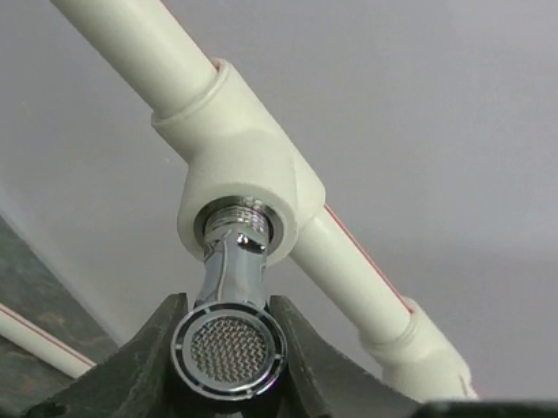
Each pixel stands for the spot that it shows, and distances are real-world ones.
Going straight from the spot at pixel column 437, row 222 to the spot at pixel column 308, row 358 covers 20.5 in.
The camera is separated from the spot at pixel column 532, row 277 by 24.1 in.
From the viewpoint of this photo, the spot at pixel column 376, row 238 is 23.8 in away.
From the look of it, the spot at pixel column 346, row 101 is 21.3 in from the camera.
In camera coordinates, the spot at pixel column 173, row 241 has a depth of 24.4 in.
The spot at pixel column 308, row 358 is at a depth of 3.8 in.
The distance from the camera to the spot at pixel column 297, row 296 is 25.2 in.
